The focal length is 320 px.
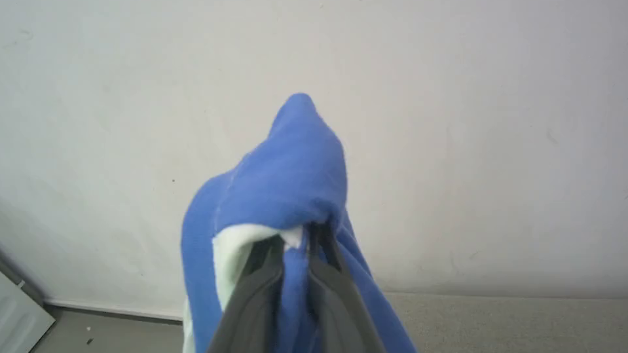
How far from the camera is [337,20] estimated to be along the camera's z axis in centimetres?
41.1

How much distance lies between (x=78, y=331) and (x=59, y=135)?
92.1 centimetres

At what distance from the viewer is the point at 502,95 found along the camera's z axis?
41.6 centimetres

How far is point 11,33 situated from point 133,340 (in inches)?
38.36

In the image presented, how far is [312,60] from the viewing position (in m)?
0.448

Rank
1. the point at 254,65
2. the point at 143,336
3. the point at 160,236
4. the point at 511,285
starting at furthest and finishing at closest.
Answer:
the point at 143,336
the point at 160,236
the point at 511,285
the point at 254,65

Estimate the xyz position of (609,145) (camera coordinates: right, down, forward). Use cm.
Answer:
(38.8, -4.2, 41.6)

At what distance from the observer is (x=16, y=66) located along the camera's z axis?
56.9 centimetres

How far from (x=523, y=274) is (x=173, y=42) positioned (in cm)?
70.8

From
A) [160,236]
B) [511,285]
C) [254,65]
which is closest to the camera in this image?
[254,65]

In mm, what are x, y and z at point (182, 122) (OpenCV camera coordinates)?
(-228, -94, 558)

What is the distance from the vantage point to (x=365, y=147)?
1.655 feet

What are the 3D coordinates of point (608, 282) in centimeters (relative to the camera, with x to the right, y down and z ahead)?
(51.7, 18.5, 53.7)

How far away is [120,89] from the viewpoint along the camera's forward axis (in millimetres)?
547

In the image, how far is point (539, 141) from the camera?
437mm

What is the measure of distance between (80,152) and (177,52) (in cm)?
36.5

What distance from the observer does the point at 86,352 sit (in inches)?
41.26

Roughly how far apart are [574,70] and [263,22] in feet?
1.261

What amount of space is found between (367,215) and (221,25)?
15.10 inches

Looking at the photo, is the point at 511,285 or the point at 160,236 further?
the point at 160,236

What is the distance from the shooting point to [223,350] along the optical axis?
58 mm

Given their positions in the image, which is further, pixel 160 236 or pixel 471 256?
pixel 160 236
